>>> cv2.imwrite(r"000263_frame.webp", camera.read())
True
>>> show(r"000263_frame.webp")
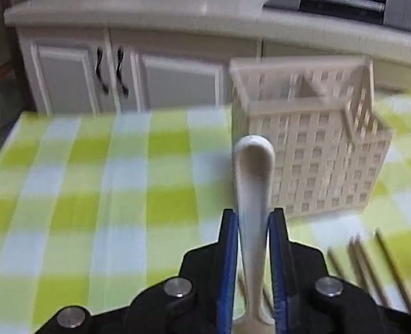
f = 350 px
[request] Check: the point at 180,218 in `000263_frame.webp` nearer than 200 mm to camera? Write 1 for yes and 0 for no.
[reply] 0
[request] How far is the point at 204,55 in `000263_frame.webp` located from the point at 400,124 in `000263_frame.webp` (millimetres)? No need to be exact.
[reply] 432 mm
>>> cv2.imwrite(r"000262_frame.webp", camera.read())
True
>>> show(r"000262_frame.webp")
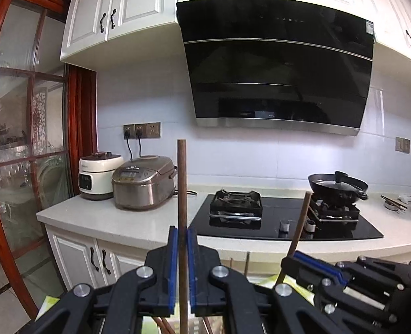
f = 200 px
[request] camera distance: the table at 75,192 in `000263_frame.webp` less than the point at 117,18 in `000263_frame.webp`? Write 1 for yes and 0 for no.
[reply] 1
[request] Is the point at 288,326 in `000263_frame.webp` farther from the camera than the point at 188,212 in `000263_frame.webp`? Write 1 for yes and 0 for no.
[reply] 0
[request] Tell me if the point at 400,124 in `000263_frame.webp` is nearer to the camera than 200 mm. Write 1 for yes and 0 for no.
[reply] 0
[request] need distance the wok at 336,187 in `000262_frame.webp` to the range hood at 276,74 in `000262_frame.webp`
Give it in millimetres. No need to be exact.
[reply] 532 mm
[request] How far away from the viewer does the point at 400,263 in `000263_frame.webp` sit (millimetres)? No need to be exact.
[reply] 301 mm
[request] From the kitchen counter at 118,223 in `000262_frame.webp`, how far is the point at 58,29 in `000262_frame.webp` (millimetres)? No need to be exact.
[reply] 1312 mm
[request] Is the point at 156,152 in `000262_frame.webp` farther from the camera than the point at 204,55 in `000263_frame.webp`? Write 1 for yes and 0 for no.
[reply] 1
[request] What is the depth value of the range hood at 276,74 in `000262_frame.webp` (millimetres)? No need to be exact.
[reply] 799 mm
